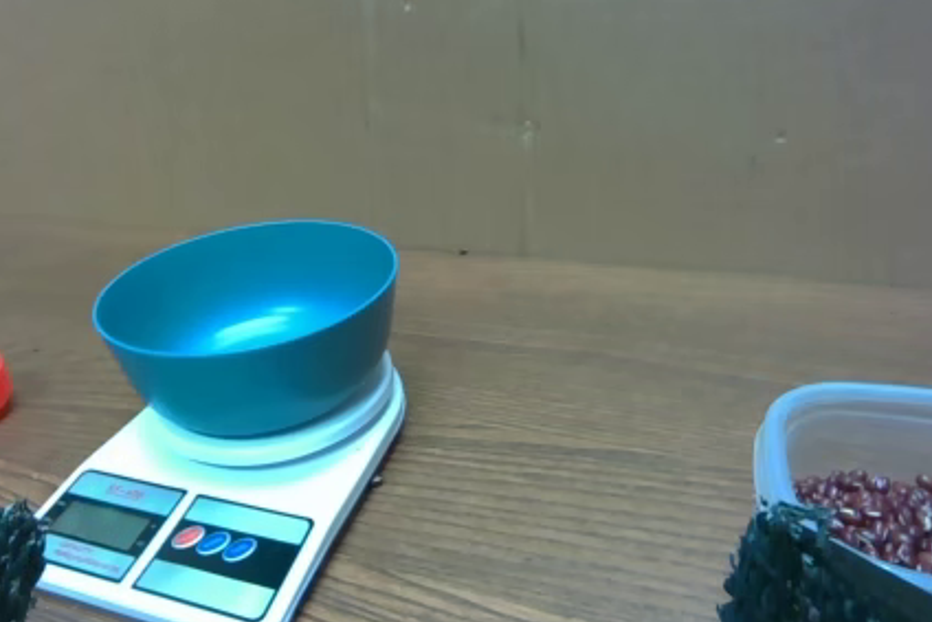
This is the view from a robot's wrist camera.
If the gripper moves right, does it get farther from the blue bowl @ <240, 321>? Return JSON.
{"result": true}

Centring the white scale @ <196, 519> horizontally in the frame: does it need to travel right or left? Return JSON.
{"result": "right"}

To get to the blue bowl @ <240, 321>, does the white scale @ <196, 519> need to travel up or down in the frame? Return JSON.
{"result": "up"}

